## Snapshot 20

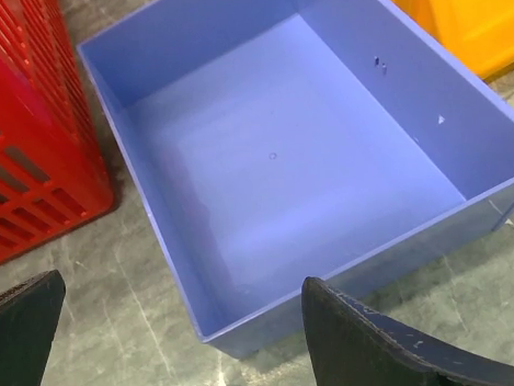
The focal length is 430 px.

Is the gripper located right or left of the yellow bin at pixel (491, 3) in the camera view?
left
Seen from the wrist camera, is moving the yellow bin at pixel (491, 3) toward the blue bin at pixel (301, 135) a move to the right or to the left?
left
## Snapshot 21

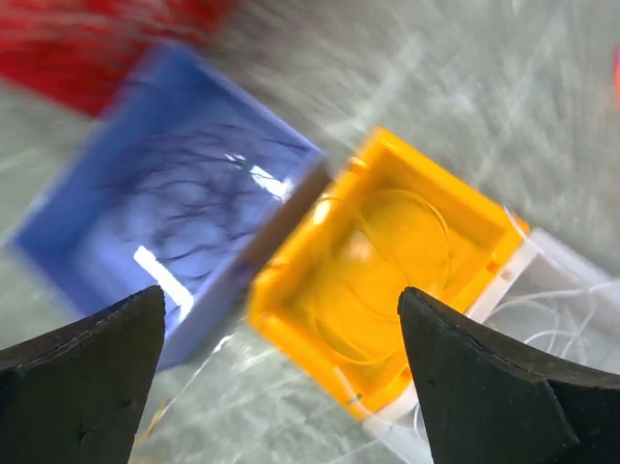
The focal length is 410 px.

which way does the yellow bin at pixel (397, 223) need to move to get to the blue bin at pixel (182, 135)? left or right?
left
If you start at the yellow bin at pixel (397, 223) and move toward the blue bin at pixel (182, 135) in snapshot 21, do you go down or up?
up
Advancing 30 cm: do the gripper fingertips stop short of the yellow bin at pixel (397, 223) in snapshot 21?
no
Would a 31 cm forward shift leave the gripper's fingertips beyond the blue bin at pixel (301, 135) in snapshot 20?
yes
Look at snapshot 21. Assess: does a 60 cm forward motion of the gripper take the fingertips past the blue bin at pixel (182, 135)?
yes
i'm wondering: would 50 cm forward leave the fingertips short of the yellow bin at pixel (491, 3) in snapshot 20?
no
